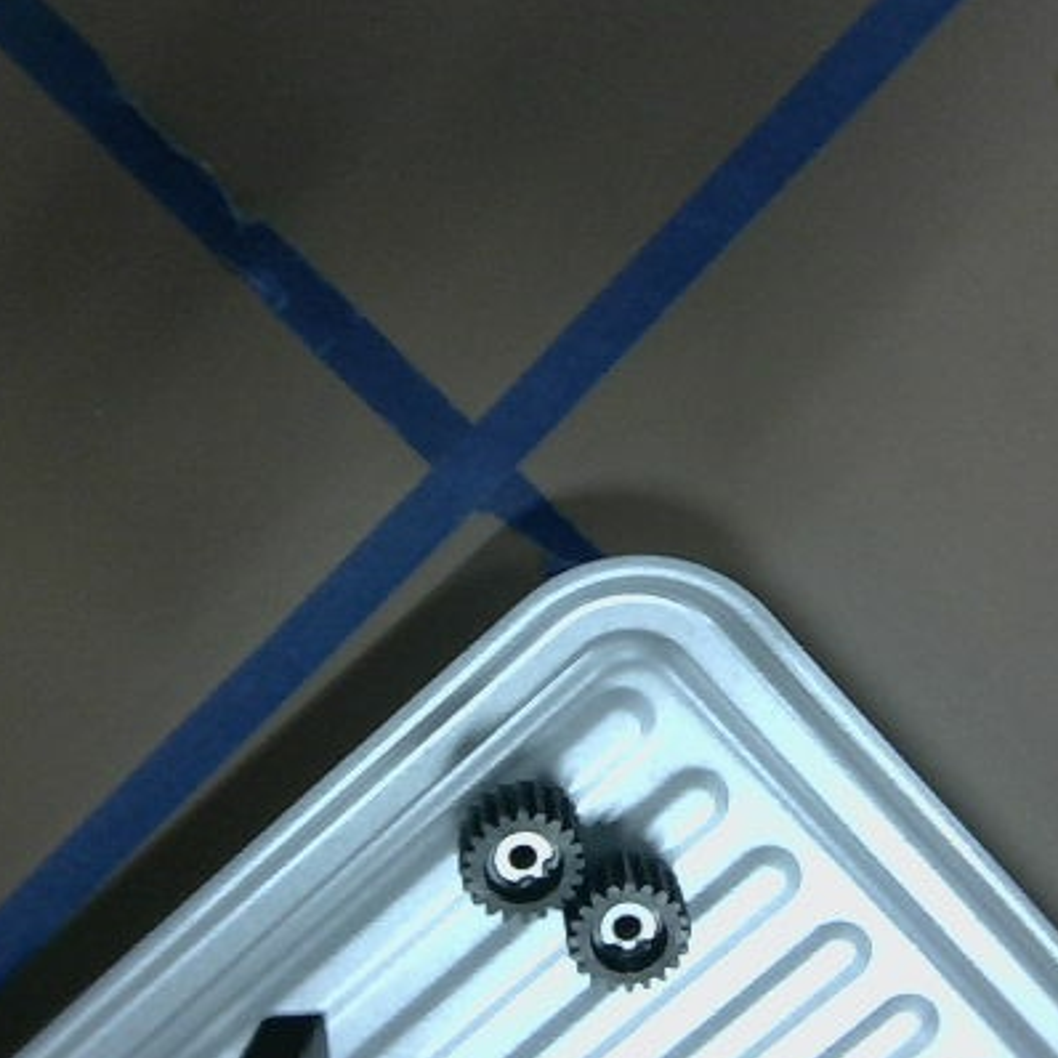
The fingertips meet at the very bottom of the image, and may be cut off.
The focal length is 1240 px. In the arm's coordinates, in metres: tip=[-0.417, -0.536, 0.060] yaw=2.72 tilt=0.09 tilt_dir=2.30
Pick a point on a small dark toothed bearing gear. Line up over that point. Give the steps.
Small dark toothed bearing gear: pixel (522, 844)
Going straight down, the gripper lands at: (653, 890)
Error right in the picture ≈ -0.022 m
Error up in the picture ≈ 0.009 m
Picture right, in the arm's axes = (cos(yaw), sin(yaw)) = (cos(2.72), sin(2.72)) = (-0.912, 0.409)
Picture up, in the arm's axes = (-sin(yaw), cos(yaw)) = (-0.409, -0.912)
Move = error right × picture right + error up × picture up = -0.022 × (-0.912, 0.409) + 0.009 × (-0.409, -0.912) = (0.016, -0.017) m
New position = tip + move = (-0.417, -0.536) + (0.016, -0.017) = (-0.401, -0.553) m
Length of the move = √(0.016² + (-0.017)²) = 0.023 m
Already lined up (within 0.02 m)? 0.023 ≥ 0.02, so no
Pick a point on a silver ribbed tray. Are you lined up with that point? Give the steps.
Silver ribbed tray: pixel (857, 1048)
Going straight down, the gripper lands at: (653, 890)
Error right in the picture ≈ 0.039 m
Error up in the picture ≈ -0.037 m
Picture right, in the arm's axes = (cos(yaw), sin(yaw)) = (cos(2.72), sin(2.72)) = (-0.912, 0.409)
Picture up, in the arm's axes = (-sin(yaw), cos(yaw)) = (-0.409, -0.912)
Move = error right × picture right + error up × picture up = 0.039 × (-0.912, 0.409) + (-0.037) × (-0.409, -0.912) = (-0.020, 0.050) m
New position = tip + move = (-0.417, -0.536) + (-0.020, 0.050) = (-0.437, -0.486) m
Length of the move = √((-0.020)² + 0.050²) = 0.054 m
Lined up (within 0.02 m)? 0.054 ≥ 0.02, so no
